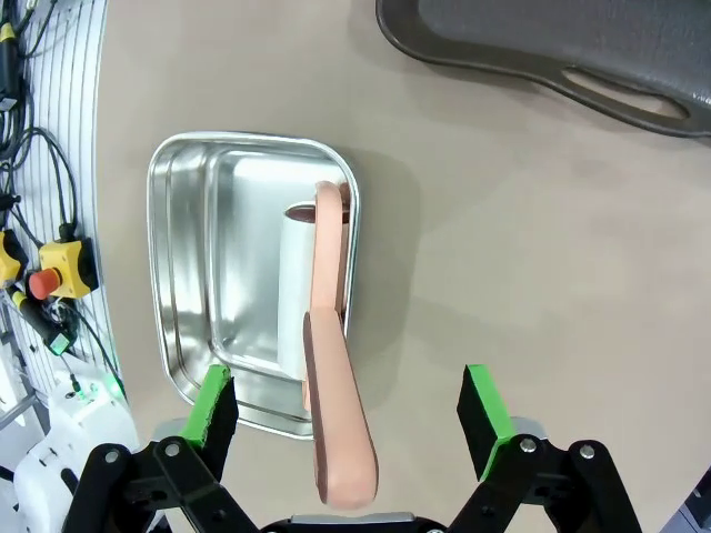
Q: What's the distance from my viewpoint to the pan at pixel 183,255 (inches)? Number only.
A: 10.1
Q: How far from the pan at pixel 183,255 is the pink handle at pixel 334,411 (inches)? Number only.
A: 7.0
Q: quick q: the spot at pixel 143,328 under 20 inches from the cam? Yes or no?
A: Yes
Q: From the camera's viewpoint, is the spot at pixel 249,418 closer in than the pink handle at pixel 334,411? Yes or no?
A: No
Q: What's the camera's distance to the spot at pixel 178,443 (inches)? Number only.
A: 3.5
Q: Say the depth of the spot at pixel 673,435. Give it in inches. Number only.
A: 9.4
